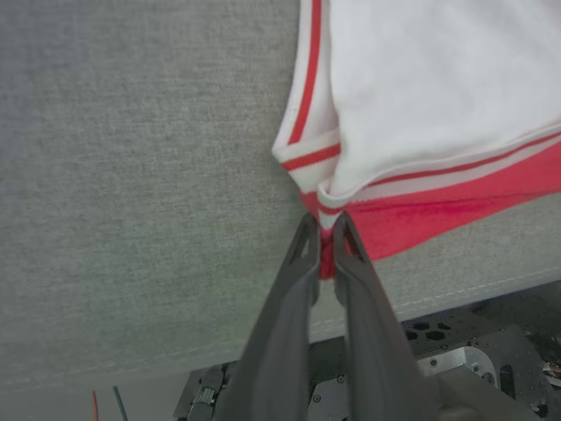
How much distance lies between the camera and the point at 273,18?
101 millimetres

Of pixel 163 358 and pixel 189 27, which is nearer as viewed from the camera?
pixel 189 27

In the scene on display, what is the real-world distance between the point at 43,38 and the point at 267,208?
0.308 feet

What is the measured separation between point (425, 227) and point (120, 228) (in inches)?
4.94

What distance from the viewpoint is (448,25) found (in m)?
0.101

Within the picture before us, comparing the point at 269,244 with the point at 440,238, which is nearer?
the point at 269,244

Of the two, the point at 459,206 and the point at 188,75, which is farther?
the point at 459,206

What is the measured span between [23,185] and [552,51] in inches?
8.78

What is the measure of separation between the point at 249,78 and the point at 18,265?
105 mm

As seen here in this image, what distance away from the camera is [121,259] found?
0.366ft

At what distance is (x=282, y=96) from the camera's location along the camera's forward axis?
105 mm

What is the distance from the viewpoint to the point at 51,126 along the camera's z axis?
10.2 centimetres

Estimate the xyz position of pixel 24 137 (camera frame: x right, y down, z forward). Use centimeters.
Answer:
(-8.6, -2.5, 10.2)

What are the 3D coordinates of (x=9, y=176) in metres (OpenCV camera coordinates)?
(-0.092, -0.012, 0.104)

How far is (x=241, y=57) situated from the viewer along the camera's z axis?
0.102 meters

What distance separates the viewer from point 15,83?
99 mm

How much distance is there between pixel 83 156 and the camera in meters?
0.104

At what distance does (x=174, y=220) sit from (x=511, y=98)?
0.494 feet

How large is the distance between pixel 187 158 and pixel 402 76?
0.286ft

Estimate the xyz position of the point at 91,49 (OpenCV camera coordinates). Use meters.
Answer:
(-0.063, -0.054, 0.099)

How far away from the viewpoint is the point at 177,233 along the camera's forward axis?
4.36 inches
